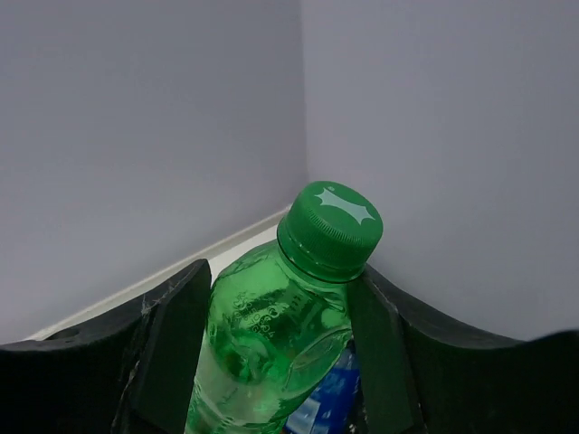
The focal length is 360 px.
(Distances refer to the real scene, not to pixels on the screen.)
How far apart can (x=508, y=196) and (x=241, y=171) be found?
1.393ft

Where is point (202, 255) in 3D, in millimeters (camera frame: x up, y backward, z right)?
(-71, -708, -176)

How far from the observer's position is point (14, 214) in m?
0.485

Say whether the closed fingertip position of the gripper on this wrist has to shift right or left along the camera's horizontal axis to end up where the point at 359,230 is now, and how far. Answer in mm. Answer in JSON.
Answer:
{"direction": "right", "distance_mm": 26}

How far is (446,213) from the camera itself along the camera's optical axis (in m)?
0.471

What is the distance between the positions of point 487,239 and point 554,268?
7.7 cm

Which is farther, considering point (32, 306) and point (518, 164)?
point (32, 306)

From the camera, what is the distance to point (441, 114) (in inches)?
16.08

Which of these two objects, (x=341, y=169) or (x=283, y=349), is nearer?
(x=283, y=349)

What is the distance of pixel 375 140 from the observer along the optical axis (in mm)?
538

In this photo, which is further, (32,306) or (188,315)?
(32,306)

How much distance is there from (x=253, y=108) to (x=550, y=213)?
42.9 cm

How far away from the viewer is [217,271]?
678mm

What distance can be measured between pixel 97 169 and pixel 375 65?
0.412 m

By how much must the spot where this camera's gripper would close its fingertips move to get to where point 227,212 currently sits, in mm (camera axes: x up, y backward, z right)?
(32, -541, -118)

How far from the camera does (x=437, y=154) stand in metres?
0.441

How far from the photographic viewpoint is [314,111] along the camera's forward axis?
2.111 feet

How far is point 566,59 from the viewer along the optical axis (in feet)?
0.920

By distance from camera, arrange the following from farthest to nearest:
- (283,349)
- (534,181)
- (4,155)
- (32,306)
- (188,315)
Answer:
(32,306) > (4,155) > (534,181) > (283,349) > (188,315)

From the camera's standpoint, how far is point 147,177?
55.6 centimetres

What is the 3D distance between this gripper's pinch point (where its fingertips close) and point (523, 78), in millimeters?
303

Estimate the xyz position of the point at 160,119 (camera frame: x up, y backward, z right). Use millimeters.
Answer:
(144, -512, -188)

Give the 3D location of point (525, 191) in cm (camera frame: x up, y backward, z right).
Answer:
(2.9, -35.8, 23.6)

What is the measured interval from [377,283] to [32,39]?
1.525 ft

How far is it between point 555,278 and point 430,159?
0.625 ft

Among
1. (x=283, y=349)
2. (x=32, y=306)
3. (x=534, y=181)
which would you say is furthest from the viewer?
(x=32, y=306)

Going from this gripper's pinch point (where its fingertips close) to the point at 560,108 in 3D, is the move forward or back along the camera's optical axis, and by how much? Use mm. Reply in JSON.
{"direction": "forward", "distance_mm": 147}
